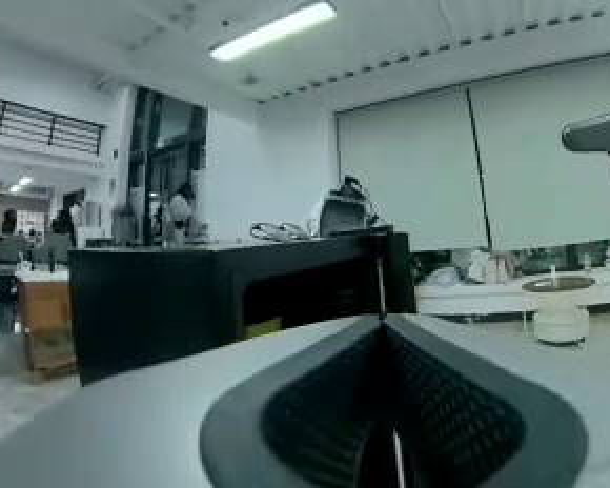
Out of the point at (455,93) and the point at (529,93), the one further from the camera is the point at (455,93).
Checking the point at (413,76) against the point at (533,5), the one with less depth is the point at (533,5).
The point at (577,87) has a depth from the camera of 7.1 feet.
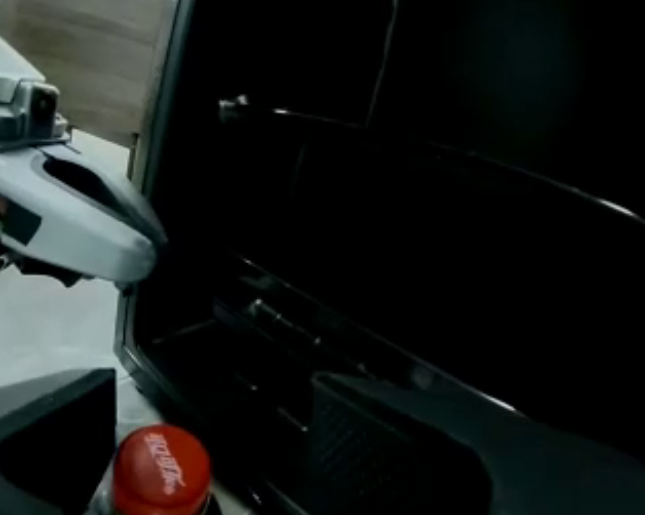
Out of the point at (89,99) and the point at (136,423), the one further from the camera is the point at (89,99).
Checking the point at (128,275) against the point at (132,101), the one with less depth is the point at (128,275).
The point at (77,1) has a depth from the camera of 1.4 feet.
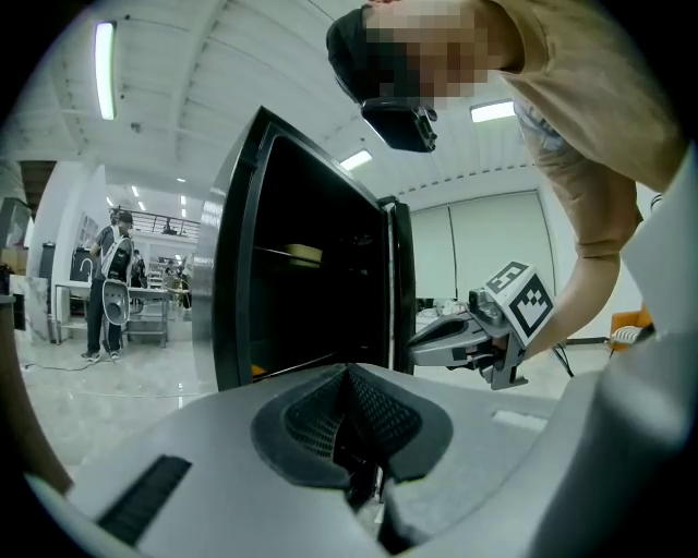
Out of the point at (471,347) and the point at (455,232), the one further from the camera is the point at (455,232).
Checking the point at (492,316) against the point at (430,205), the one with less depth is the point at (492,316).
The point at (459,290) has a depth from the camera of 9.2 feet.
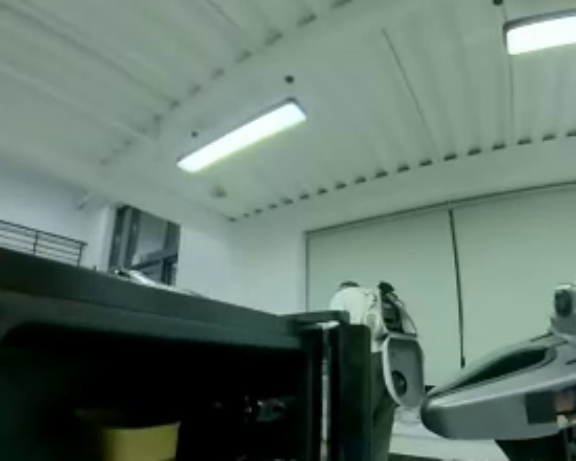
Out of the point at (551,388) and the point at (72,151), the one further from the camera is the point at (72,151).
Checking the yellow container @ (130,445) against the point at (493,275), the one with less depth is the yellow container @ (130,445).
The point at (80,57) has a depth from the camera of 6.1 feet.
